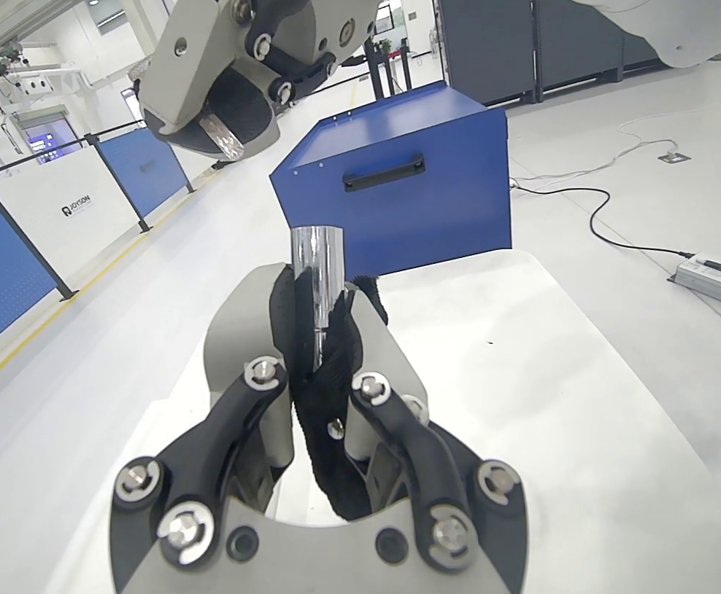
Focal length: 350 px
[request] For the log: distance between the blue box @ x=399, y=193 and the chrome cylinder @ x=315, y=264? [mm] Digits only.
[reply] 542
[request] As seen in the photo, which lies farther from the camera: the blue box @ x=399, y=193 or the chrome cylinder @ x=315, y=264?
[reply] blue box
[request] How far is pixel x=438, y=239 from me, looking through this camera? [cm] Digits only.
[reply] 67.7
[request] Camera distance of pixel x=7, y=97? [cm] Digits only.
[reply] 412.8
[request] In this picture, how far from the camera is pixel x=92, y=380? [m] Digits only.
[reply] 1.697
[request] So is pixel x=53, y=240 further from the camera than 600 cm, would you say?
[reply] no
